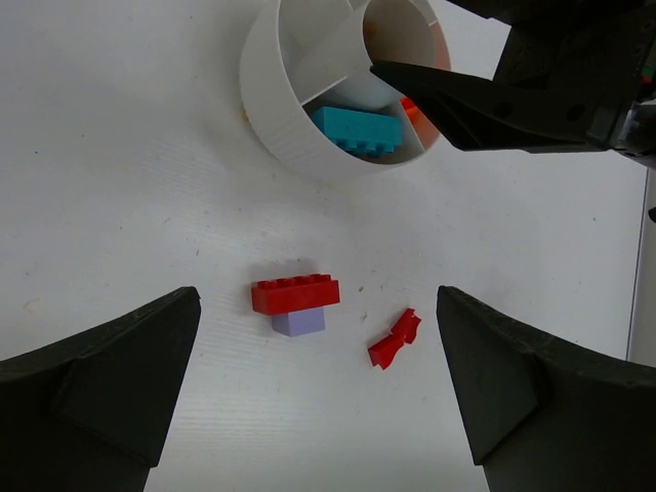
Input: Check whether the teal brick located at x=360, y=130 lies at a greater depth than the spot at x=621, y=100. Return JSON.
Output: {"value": true}
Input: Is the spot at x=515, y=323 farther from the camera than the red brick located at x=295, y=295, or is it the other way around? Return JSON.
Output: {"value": "red brick located at x=295, y=295"}
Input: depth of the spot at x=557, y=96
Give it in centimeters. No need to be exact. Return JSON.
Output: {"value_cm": 17}
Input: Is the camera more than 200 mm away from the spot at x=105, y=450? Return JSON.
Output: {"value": false}
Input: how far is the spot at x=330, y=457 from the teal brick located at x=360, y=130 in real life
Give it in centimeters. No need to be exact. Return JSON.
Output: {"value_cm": 28}
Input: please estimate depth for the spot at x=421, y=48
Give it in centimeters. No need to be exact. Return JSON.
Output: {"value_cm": 27}
